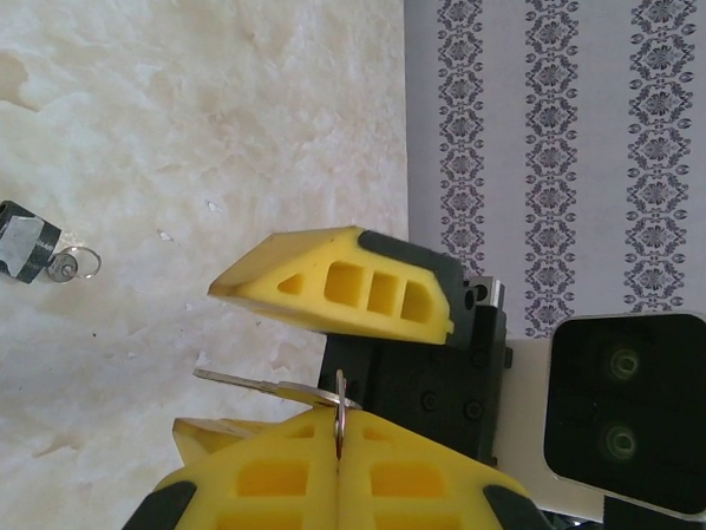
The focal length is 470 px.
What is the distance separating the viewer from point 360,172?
1.915 feet

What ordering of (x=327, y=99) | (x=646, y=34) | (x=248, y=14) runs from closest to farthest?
(x=248, y=14), (x=327, y=99), (x=646, y=34)

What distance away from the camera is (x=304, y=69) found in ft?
1.521

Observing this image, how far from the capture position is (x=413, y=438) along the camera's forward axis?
0.258ft

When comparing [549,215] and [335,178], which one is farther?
[549,215]

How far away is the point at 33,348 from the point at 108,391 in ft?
0.180

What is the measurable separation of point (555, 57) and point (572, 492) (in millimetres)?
704

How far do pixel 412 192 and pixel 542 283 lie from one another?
25.5cm

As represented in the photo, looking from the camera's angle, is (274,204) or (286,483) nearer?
(286,483)

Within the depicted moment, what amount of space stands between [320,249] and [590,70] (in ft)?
2.309

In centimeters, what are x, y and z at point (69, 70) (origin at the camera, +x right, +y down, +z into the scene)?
(-15.7, -10.8, 24.9)

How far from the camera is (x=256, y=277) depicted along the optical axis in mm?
106

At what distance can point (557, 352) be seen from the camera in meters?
0.133

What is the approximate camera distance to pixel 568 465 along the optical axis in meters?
0.122

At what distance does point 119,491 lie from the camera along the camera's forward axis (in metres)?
0.282

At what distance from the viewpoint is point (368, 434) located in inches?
3.22

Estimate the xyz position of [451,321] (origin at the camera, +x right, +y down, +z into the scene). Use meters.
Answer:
(0.029, 0.017, 0.139)

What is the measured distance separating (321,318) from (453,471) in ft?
0.196

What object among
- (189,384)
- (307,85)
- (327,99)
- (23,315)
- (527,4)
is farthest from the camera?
(527,4)

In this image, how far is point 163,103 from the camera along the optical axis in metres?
0.307

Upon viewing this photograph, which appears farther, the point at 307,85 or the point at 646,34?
the point at 646,34

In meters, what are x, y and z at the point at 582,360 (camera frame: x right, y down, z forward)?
(0.062, 0.026, 0.126)

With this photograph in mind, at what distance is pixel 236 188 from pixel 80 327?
165 millimetres
